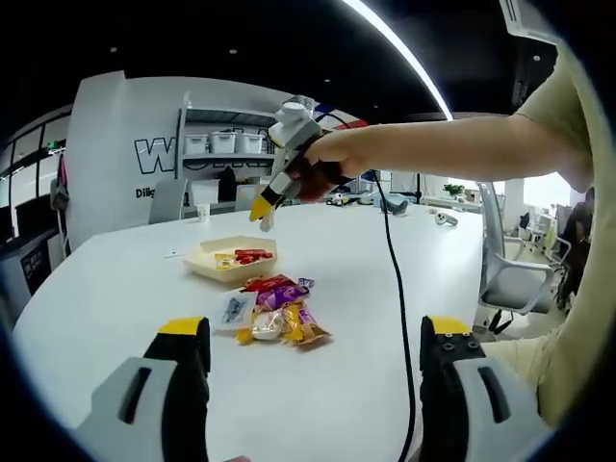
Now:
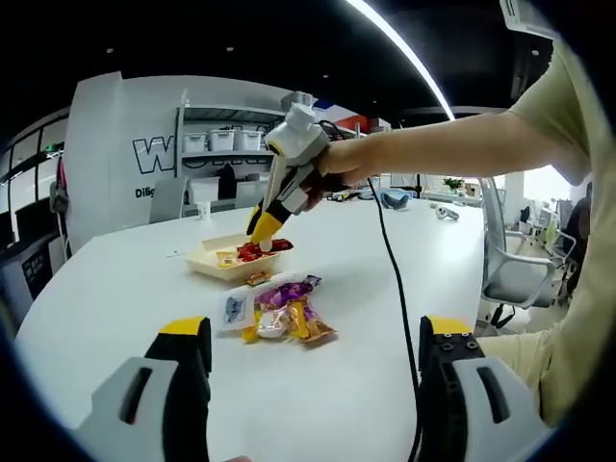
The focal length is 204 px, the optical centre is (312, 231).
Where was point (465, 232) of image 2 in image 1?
[464, 237]
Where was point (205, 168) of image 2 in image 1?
[206, 170]
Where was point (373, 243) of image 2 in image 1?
[372, 248]
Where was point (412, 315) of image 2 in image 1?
[410, 318]
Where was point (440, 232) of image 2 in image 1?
[439, 237]
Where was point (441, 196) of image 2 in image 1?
[441, 202]
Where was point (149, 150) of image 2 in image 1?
[150, 151]
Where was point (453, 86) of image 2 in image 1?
[454, 91]
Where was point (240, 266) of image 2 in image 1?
[237, 268]
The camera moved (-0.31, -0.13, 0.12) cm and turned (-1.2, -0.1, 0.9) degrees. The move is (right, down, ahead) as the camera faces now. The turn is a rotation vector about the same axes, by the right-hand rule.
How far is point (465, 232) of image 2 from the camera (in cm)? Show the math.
Same point in image 1: (464, 237)
Lens distortion: too large to triangulate
Depth ≈ 59.9 cm
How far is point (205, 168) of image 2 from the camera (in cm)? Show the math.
Same point in image 1: (206, 170)
Lens distortion: too large to triangulate
Depth ≈ 246.2 cm
